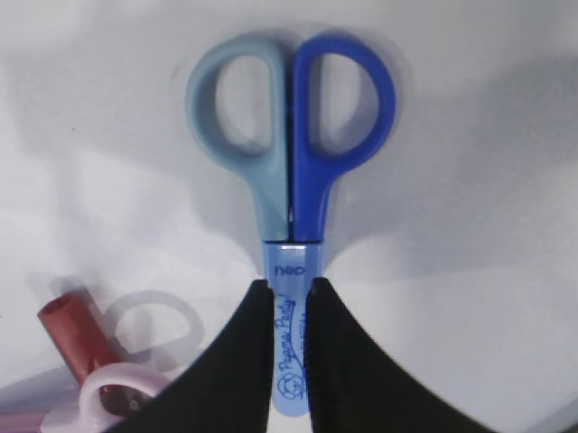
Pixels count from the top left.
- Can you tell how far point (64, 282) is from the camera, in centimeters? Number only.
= 14.1
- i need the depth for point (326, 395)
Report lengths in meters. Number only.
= 0.087
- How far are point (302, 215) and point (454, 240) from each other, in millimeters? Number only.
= 46
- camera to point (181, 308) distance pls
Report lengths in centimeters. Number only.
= 14.3
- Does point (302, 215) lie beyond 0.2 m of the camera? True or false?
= False
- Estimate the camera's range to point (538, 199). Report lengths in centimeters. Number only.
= 12.4
